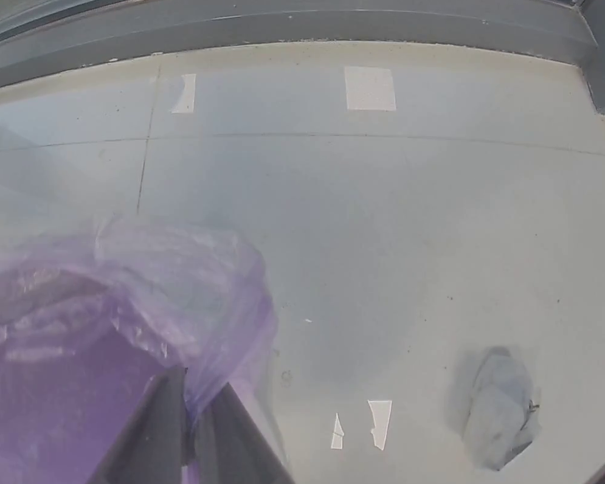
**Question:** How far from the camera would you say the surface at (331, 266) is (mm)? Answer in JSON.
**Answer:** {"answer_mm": 335}

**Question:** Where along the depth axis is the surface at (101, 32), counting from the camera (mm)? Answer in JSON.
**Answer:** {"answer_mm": 302}

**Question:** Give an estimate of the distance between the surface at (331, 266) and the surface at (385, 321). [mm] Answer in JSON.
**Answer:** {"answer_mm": 79}

